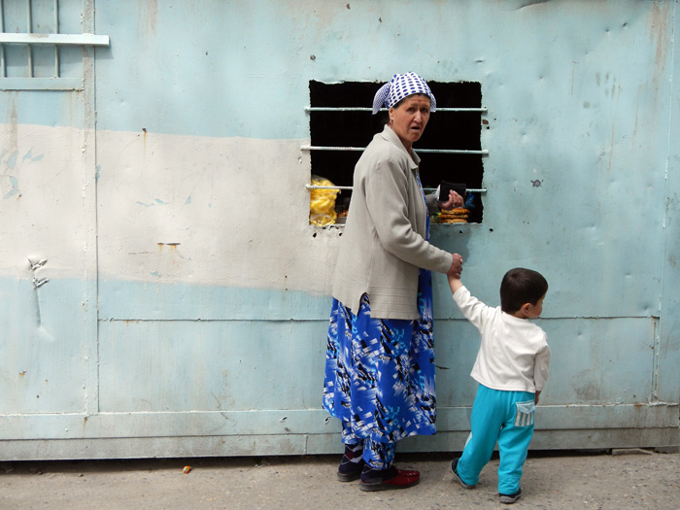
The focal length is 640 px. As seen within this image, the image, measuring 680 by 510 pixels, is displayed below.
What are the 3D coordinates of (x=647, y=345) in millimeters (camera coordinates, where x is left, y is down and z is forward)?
(-1583, 465, 3312)

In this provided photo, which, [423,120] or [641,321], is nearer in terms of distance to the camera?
[423,120]

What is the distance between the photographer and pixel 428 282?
2.97 m

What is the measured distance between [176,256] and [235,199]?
0.40 metres

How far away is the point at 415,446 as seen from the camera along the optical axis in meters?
3.29

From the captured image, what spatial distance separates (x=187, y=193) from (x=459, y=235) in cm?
135

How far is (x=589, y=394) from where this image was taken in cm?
332

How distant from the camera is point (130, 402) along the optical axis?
317 cm

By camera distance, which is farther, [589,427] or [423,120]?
[589,427]

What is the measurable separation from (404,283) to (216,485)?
4.40 ft

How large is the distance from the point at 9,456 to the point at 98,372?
1.99ft

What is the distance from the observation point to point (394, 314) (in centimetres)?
276

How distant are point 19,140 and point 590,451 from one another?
3.26 m

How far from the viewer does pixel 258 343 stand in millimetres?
3191

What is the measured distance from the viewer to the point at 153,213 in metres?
3.10

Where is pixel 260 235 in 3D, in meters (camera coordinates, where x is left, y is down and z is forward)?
(0.39, -0.09, 3.13)

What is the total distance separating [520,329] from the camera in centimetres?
274

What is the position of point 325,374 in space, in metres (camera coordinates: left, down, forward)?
(0.07, 0.58, 3.10)

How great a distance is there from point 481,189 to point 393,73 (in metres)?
0.71

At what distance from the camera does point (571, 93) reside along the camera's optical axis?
10.4 feet
